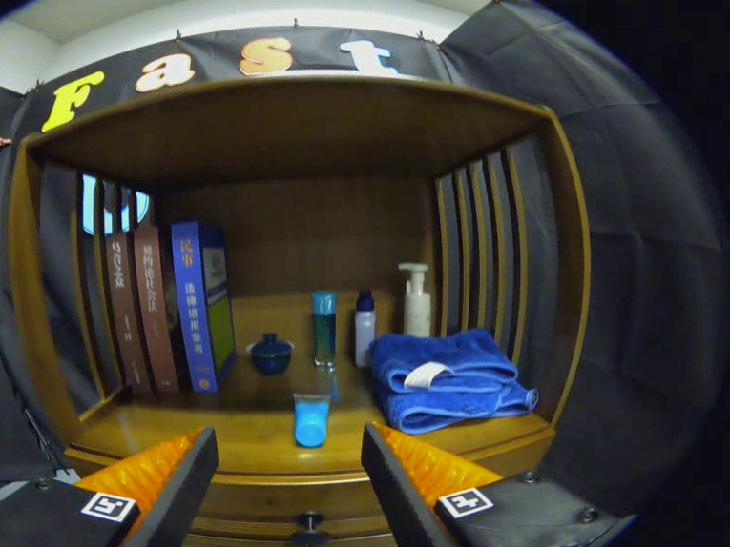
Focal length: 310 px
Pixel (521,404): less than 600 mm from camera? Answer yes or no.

yes

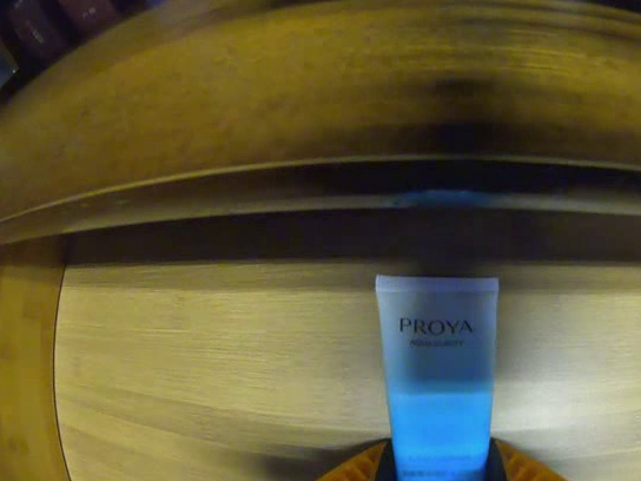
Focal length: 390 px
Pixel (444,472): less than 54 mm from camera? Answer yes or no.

no

